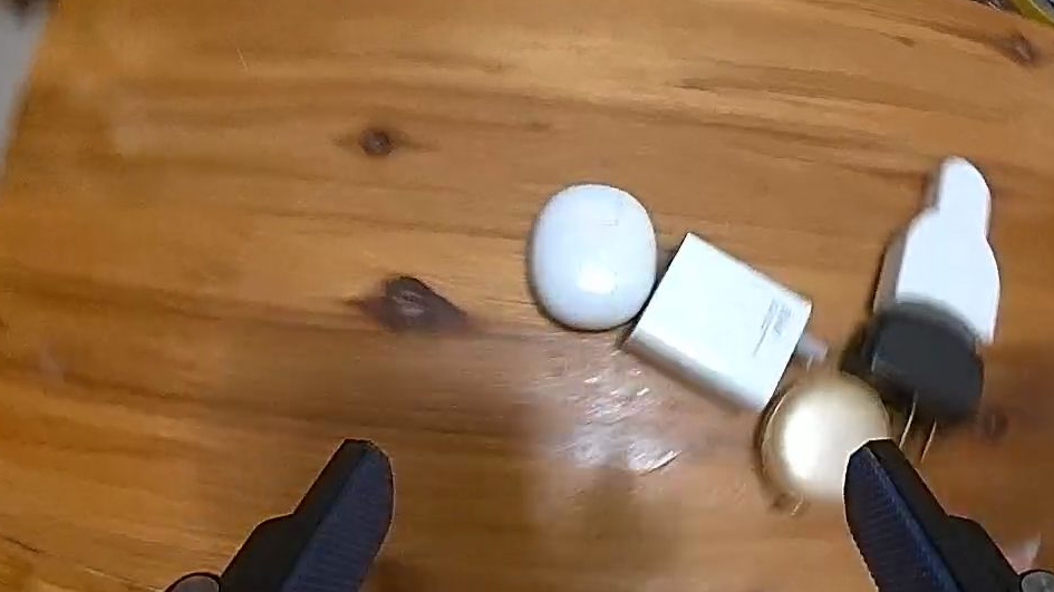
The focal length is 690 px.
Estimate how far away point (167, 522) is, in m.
0.21
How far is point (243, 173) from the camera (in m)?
0.25
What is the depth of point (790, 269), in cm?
27.6
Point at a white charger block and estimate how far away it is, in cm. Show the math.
Position in the image: (718, 320)
Edges: (656, 289), (789, 363)
Apparent size = √((789 − 656)² + (363 − 289)²) = 152 px
Actual size ≈ 5.5 cm
Distance from the camera = focal length × actual size / apparent size = 690 × 5.5 / 152 = 25.0 cm
